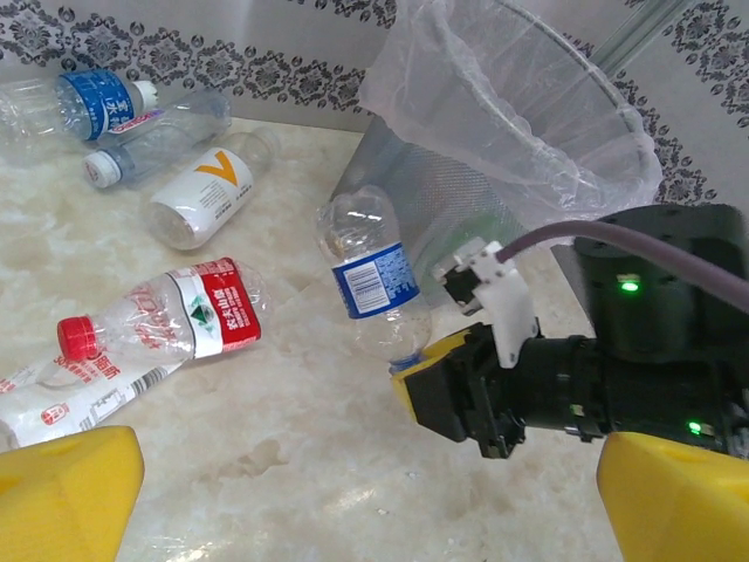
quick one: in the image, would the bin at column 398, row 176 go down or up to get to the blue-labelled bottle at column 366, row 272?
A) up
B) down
B)
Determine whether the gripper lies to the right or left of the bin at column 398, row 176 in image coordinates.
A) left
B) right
A)
